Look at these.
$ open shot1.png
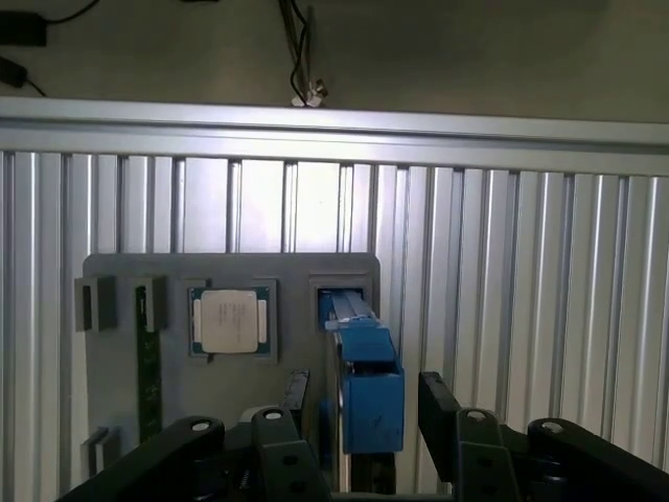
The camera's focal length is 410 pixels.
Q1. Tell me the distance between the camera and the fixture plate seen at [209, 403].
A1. About 286 millimetres from the camera.

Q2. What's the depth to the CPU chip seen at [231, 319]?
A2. 271 millimetres or so.

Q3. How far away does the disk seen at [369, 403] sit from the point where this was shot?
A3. Maybe 133 millimetres.

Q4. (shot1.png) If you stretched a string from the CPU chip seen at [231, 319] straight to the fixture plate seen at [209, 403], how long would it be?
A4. 66 millimetres or so.

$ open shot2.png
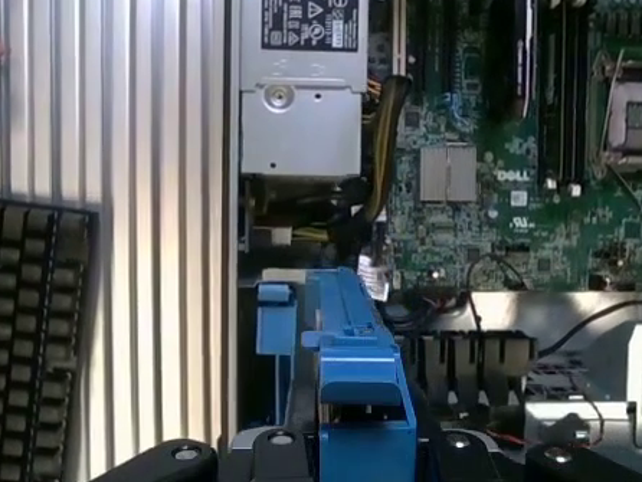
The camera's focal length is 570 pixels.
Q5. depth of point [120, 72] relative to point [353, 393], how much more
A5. by 330 millimetres

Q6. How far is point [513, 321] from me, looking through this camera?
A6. Point [513, 321] sits about 475 millimetres away.

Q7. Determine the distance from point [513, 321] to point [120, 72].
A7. Around 382 millimetres.

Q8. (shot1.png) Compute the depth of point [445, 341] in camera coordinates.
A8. The depth is 295 millimetres.

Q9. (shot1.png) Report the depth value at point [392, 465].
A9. Roughly 142 millimetres.

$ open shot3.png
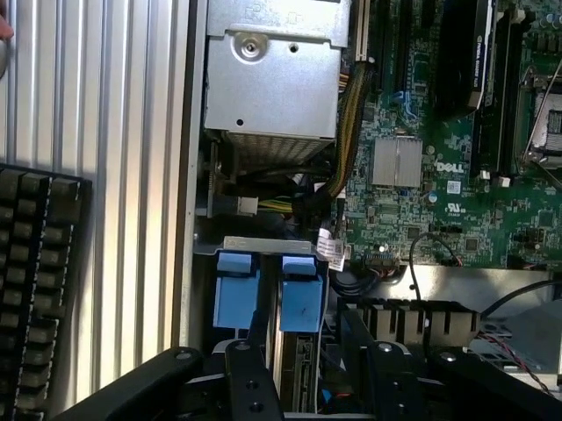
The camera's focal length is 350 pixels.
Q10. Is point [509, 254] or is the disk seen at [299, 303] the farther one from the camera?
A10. My answer is point [509, 254].

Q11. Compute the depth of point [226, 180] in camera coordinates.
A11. The camera is 206 millimetres from point [226, 180].

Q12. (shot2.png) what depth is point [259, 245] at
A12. The camera is 325 millimetres from point [259, 245].

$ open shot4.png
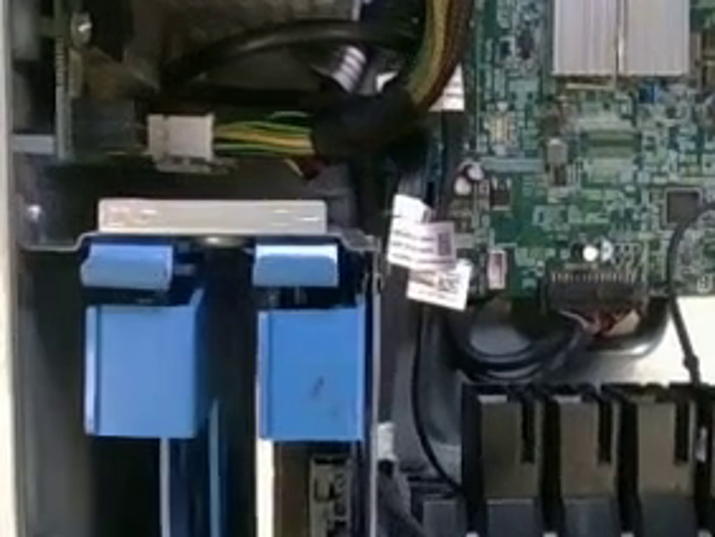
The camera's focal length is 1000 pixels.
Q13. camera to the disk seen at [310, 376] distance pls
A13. Close to 197 millimetres.

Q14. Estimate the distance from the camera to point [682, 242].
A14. Estimated at 337 millimetres.

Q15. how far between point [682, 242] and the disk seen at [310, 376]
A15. approx 186 millimetres

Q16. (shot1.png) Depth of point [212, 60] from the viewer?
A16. Estimated at 1100 millimetres.

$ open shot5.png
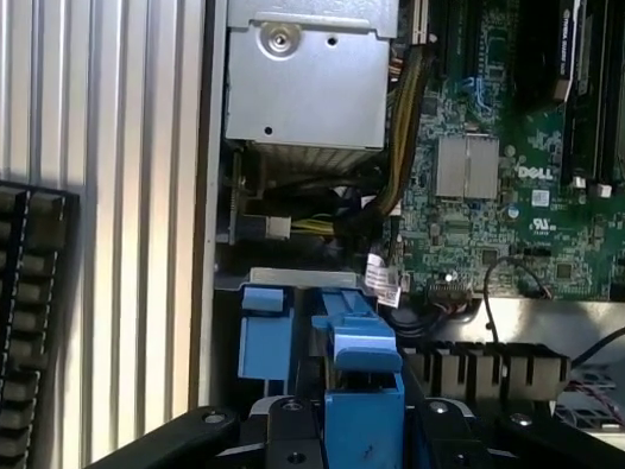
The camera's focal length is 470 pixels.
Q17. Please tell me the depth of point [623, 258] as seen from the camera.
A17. About 347 millimetres from the camera.

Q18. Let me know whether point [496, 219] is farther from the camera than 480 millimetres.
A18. no

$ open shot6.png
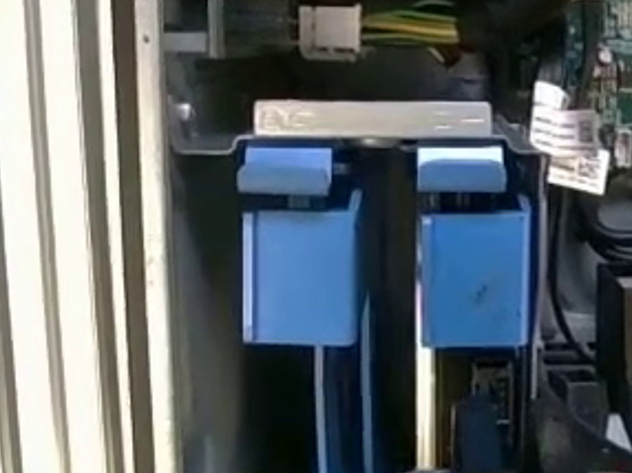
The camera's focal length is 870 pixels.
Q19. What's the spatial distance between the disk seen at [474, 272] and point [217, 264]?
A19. Estimated: 57 millimetres.

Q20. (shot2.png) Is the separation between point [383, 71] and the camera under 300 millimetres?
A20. no

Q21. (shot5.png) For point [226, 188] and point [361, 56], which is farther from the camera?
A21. Point [226, 188] lies farther out.

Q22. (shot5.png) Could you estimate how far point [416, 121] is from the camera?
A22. Maybe 252 millimetres.

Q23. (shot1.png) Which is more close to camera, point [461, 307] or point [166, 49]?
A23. I'd say point [461, 307].

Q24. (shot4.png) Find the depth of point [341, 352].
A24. Point [341, 352] sits about 197 millimetres away.

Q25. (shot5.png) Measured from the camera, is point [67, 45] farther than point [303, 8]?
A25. yes

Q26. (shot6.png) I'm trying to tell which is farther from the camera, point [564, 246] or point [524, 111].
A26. Probably point [564, 246].

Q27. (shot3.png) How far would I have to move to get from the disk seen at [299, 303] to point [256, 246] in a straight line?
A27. Around 36 millimetres.

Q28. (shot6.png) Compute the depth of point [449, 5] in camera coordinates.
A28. It's roughly 229 millimetres from the lens.

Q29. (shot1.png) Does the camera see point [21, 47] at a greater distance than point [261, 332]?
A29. yes

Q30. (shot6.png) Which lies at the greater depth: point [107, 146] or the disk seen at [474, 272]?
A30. Point [107, 146] lies farther out.

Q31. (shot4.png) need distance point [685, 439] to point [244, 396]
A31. ~118 millimetres

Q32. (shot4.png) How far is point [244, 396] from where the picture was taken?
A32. 243 millimetres or so.

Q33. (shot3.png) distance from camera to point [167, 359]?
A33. Maybe 97 millimetres.

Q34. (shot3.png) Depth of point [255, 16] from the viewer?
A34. I'd estimate 160 millimetres.

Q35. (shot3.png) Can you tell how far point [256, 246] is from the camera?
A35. Roughly 176 millimetres from the viewpoint.

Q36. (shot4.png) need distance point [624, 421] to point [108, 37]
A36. I'd say 166 millimetres.

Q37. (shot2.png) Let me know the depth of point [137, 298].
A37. Point [137, 298] sits about 467 millimetres away.

